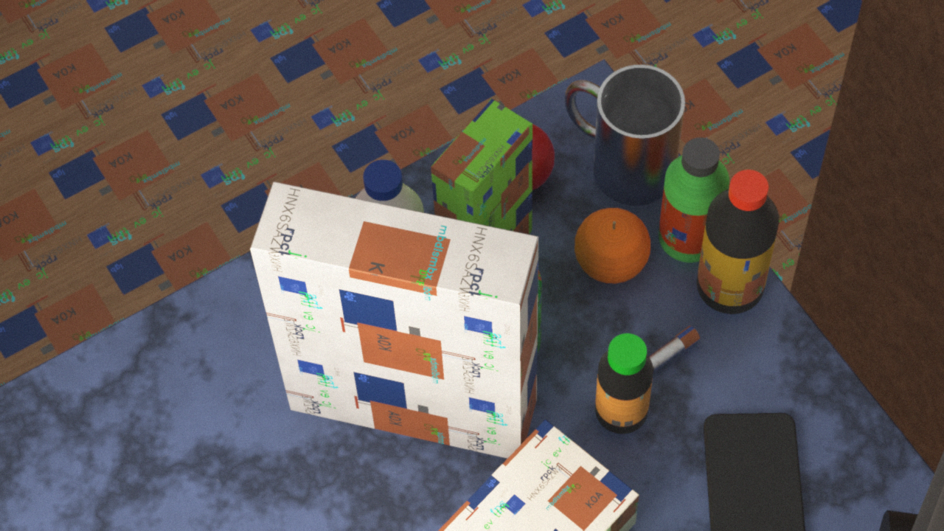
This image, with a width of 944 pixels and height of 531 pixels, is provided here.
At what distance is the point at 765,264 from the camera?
1645 mm

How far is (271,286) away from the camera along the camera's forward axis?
147.3 cm

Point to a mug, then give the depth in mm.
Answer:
[636,113], 1756 mm

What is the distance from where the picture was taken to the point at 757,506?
63.52 inches

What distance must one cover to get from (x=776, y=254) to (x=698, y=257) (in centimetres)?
108.5

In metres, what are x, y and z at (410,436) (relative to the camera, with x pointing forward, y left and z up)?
(1.657, 0.051, -0.141)

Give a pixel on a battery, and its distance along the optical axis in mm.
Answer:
(673, 347), 1676 mm

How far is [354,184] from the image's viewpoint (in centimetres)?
285.5

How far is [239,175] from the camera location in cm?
286.7

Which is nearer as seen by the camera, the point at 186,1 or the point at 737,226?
the point at 737,226

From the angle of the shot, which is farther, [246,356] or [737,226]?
[246,356]

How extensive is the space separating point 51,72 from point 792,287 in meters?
1.14

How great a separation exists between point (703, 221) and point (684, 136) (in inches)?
48.29

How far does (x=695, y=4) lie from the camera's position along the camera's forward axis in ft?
9.81

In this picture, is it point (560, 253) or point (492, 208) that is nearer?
point (492, 208)

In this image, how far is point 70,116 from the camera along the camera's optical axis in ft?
9.59

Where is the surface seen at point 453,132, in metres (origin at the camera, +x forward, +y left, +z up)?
(2.893, 0.027, 0.192)

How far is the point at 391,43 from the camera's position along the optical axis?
9.741 ft

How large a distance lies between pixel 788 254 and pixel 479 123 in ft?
4.17
